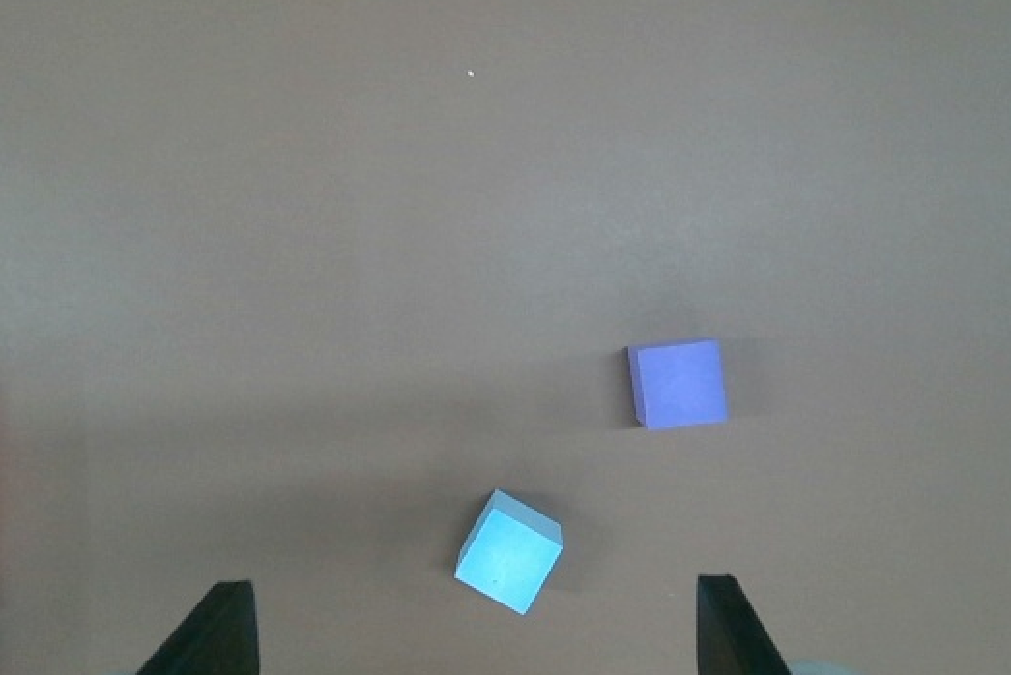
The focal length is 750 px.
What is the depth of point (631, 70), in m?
0.599
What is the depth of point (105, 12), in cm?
60.0
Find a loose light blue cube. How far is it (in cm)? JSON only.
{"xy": [507, 554], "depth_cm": 55.0}
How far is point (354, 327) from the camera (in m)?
0.604
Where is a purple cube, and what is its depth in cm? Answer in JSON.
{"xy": [677, 383], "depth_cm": 54.5}
